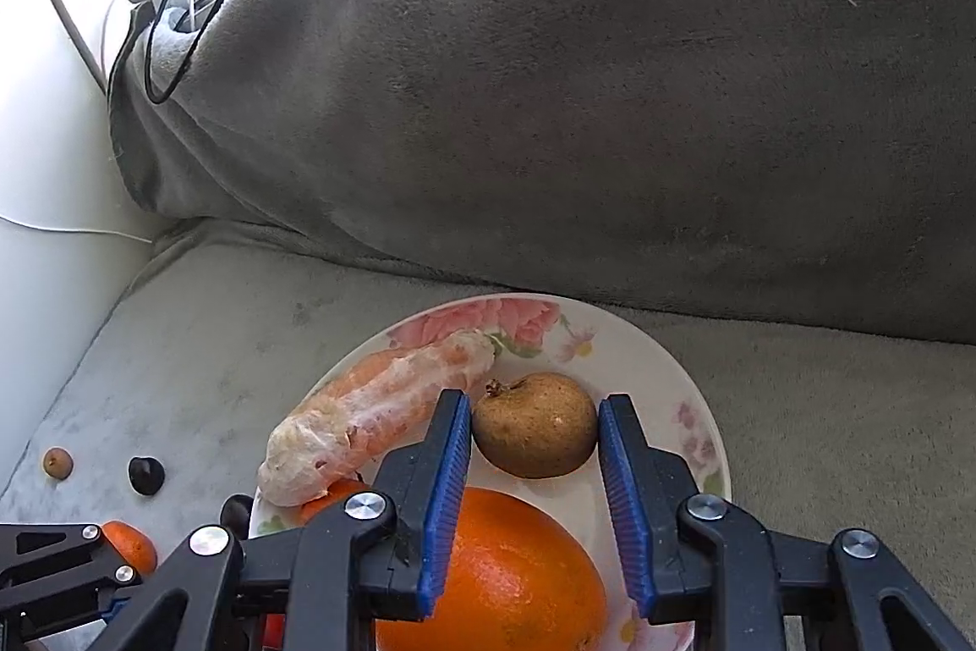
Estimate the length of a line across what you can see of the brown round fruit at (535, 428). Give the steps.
True size ≈ 2.5 cm
Edges: (526, 374), (544, 479)
Apparent size = √((544 − 526)² + (479 − 374)²) = 107 px
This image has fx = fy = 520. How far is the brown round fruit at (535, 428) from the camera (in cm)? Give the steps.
Distance from the camera = focal length × true size ÷ apparent size = 520 × 2.5 ÷ 107 = 12.1 cm
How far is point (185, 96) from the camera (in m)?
0.223
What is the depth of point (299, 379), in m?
0.270
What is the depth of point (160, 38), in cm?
21.7
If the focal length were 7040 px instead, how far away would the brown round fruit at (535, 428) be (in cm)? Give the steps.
Distance from the camera = focal length × true size ÷ apparent size = 7040 × 2.5 ÷ 107 = 164.5 cm
